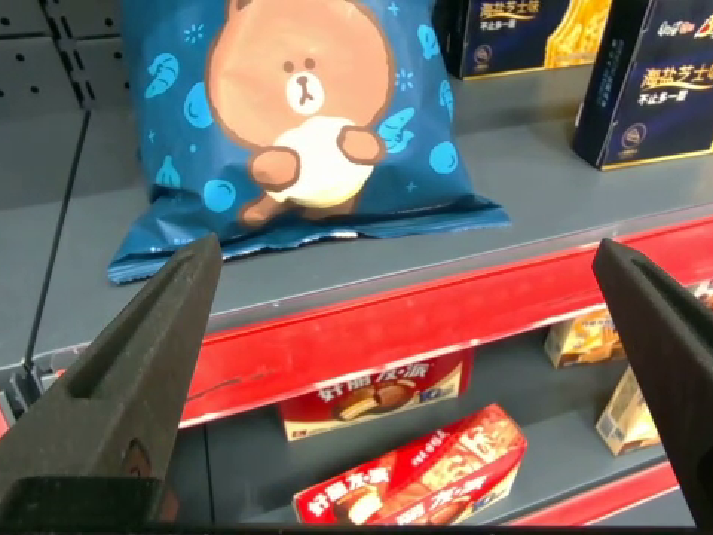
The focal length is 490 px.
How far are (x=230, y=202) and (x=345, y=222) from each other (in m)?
0.066

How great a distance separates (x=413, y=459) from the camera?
497 millimetres

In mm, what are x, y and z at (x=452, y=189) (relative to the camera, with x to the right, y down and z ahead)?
(54, -44, 272)

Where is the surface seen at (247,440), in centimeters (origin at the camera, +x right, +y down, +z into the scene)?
(-14.3, 22.8, 64.3)

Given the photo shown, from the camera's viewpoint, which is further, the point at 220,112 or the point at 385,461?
the point at 385,461

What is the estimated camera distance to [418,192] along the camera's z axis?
0.266 m

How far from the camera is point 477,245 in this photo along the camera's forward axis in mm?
264

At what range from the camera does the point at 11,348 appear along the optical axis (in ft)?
0.711

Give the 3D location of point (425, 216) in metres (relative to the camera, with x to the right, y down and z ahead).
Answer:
(0.041, -0.030, 0.283)

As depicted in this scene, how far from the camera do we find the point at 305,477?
0.608m

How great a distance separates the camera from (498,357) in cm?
73.5

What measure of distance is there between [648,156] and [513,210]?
0.400 ft

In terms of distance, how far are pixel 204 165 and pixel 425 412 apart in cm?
53.7

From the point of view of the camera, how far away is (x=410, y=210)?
0.275m

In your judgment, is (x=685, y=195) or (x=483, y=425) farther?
(x=483, y=425)

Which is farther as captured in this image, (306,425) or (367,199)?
(306,425)

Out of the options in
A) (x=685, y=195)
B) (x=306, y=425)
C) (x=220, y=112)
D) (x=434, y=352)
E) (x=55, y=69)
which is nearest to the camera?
(x=220, y=112)

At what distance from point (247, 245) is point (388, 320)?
82mm

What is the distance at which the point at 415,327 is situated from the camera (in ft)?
0.821

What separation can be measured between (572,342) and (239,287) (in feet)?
1.989

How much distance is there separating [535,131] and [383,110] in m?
0.189

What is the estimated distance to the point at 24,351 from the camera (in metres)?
0.215

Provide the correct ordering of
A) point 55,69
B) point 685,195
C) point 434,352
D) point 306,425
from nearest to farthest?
point 434,352, point 685,195, point 55,69, point 306,425
